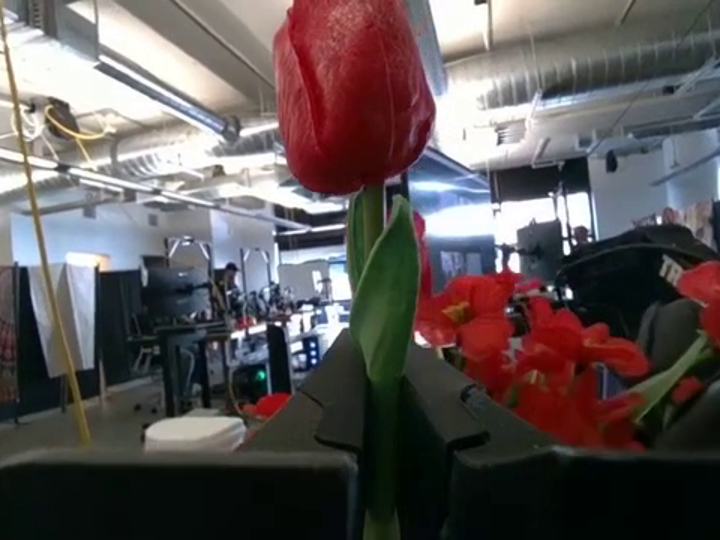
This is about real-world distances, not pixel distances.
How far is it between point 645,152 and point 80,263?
627.9 centimetres

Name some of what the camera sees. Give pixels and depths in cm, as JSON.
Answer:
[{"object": "red blossoms", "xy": [554, 339], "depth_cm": 17.4}, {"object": "held tulip", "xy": [353, 90], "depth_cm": 9.0}]

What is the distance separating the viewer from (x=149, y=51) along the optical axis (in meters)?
3.46

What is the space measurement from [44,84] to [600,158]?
5426 millimetres

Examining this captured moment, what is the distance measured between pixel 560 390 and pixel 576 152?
5.90 metres

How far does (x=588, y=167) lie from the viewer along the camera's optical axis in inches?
216.21

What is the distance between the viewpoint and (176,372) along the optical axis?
370.8 cm

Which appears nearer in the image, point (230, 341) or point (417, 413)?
point (417, 413)

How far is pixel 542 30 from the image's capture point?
373.1cm

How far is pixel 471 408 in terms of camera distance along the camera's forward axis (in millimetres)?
70

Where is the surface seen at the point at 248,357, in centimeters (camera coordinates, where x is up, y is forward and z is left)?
(-70.2, 383.2, 89.7)

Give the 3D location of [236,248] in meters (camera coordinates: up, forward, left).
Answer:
(0.235, 5.184, 1.342)

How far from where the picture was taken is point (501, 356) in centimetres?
16.7

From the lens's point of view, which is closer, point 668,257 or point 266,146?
point 668,257

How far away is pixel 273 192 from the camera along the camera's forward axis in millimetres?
5284

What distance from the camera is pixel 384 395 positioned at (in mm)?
84

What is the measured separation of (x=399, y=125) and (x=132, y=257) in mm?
5689

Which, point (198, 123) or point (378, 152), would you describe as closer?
point (378, 152)
